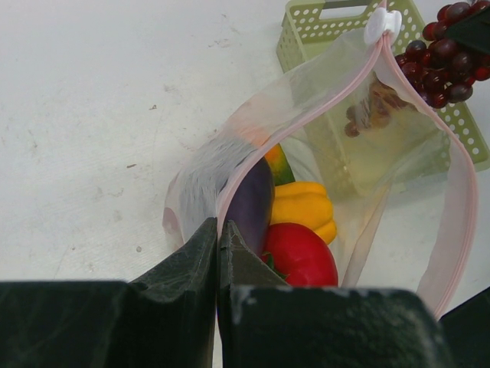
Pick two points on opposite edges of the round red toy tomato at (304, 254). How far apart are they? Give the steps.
Real size ≈ 5.4 cm
Opposite edges: (263, 254), (331, 255)
Size in the image = √((331 − 263)² + (255 − 254)²) = 68 px
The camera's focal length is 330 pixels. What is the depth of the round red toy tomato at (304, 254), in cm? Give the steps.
Distance from the camera = focal length × real size ÷ size in the image = 330 × 5.4 ÷ 68 = 26.2 cm
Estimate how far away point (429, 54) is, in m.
0.34
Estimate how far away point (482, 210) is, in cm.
50.1
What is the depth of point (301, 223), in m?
0.30
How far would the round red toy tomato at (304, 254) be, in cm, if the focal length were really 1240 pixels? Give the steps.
Distance from the camera = focal length × real size ÷ size in the image = 1240 × 5.4 ÷ 68 = 98.5 cm
